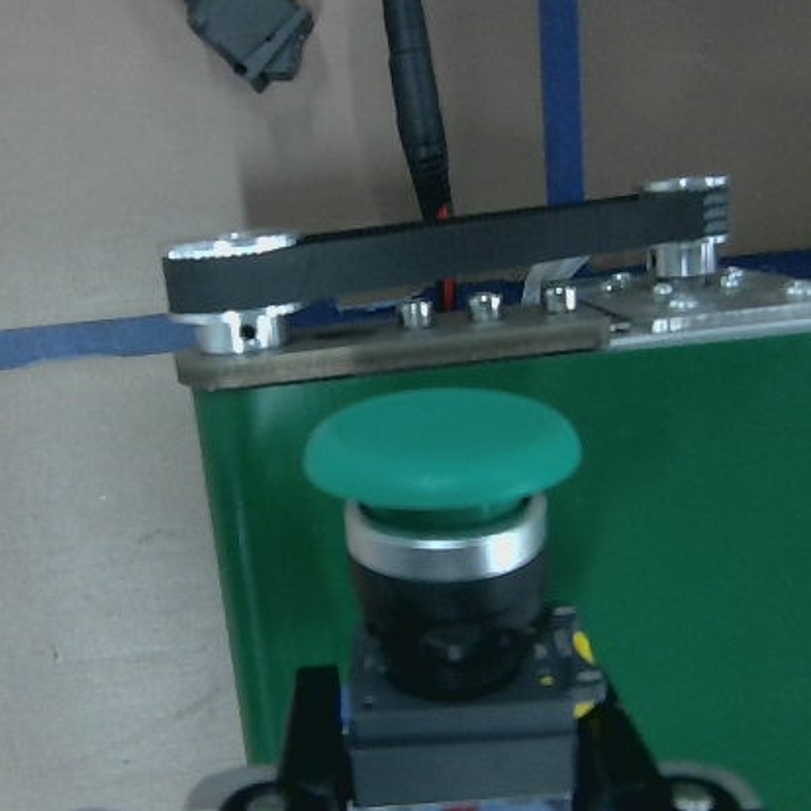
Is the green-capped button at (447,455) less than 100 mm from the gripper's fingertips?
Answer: Yes.
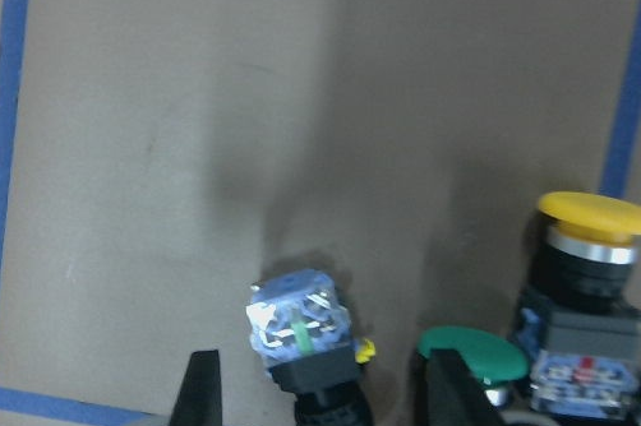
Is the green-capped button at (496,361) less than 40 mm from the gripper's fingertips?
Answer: No.
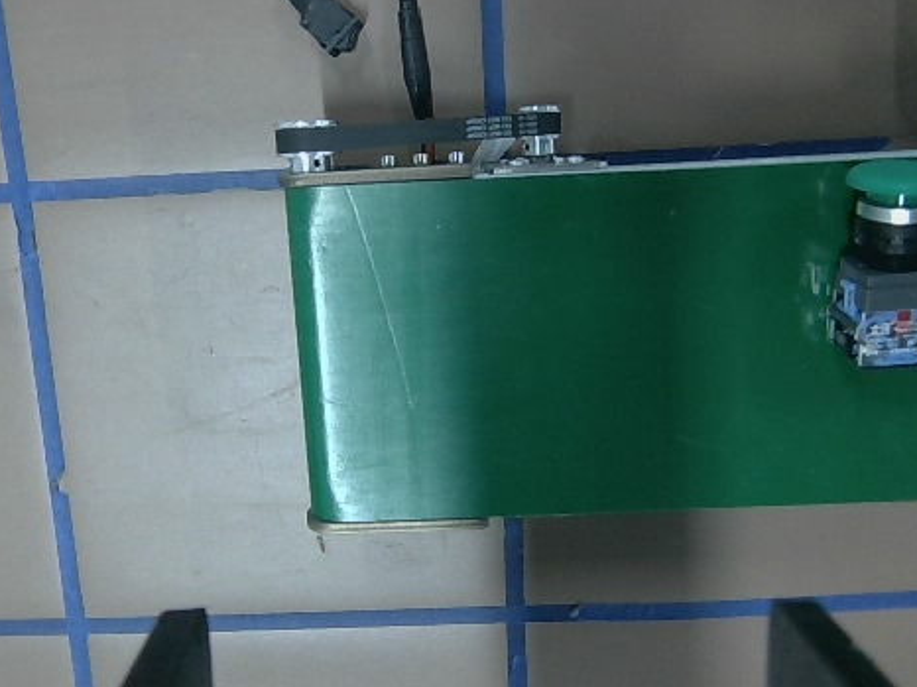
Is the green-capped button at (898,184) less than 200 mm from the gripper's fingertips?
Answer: No.
